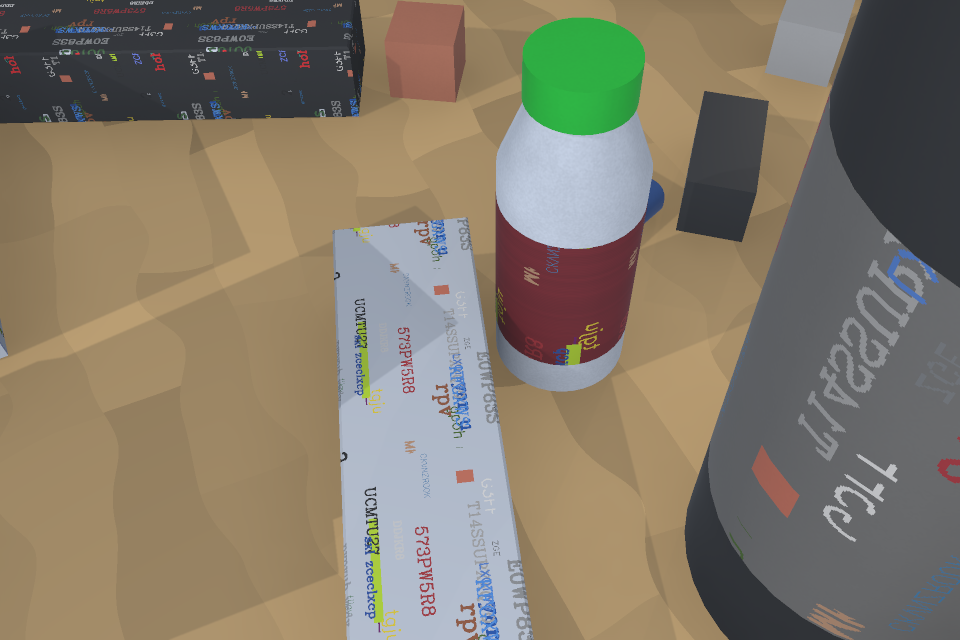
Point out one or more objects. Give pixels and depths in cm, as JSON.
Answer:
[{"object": "bottle", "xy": [571, 204], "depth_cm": 24.6}, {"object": "block", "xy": [723, 166], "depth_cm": 34.0}]

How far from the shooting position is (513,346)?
0.999 feet

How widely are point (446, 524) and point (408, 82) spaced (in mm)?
218

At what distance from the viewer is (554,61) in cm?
23.2

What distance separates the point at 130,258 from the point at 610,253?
18.7 centimetres

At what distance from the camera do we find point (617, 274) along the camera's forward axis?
27.2 cm

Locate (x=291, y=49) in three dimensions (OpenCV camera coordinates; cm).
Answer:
(-7.3, -10.5, 37.1)

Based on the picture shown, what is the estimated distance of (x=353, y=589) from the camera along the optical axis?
233 mm

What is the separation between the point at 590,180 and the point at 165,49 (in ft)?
0.688

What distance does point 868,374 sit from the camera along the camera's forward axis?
0.531ft

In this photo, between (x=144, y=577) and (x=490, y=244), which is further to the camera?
(x=490, y=244)

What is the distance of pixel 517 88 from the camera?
40.8 cm

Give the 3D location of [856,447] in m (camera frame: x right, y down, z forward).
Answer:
(0.069, 0.023, 0.174)

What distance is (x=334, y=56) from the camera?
1.225ft

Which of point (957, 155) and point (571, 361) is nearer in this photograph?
point (957, 155)

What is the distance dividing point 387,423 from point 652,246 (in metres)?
0.138

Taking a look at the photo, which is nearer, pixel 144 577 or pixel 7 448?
pixel 144 577

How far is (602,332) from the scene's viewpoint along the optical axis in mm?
292
